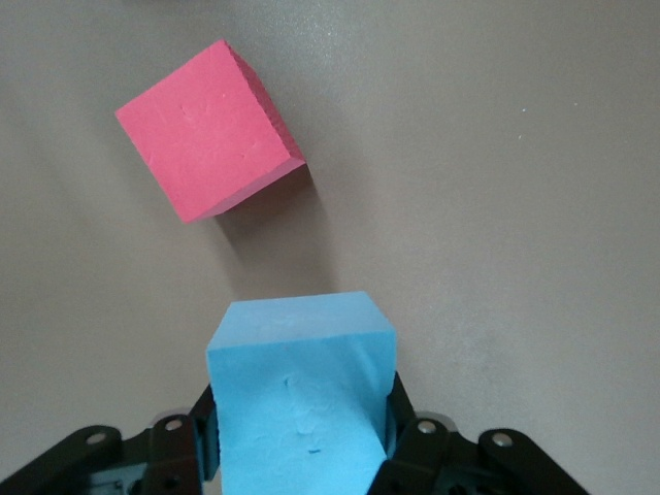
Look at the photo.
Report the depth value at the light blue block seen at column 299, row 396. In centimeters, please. Approximately 12.6 cm.
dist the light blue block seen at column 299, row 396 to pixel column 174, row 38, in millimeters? Approximately 217 mm.
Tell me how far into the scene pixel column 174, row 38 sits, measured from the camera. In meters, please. Approximately 0.232 m.
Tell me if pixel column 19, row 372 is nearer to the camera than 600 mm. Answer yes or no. Yes.
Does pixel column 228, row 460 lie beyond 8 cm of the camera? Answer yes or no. Yes.
